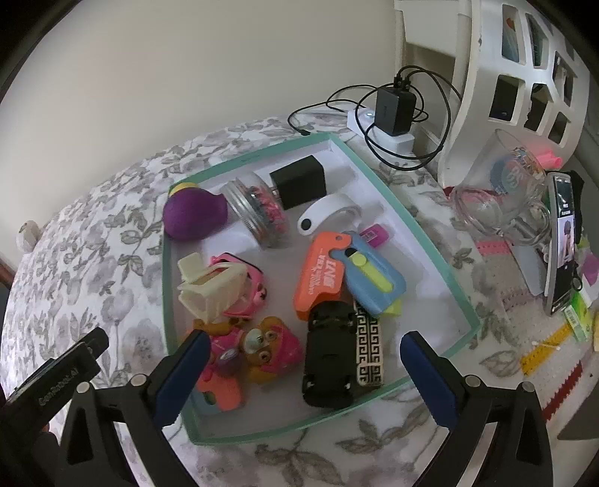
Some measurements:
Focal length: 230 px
dist the spot at pixel column 189, row 193 to the spot at pixel column 444, row 247 (cm) ... 26
viewer distance to the spot at pixel column 243, row 202 (cm) ... 16
closest to lens, the spot at pixel column 344, row 273 or the spot at pixel column 152, row 320 ... spot at pixel column 344, row 273
the spot at pixel column 215, row 150/the spot at pixel column 189, row 193 farther from lens ... spot at pixel column 215, row 150
the spot at pixel column 444, row 247 camera distance (cm) ... 20
d(the spot at pixel column 306, row 227, the spot at pixel column 152, row 320) (cm) ... 18
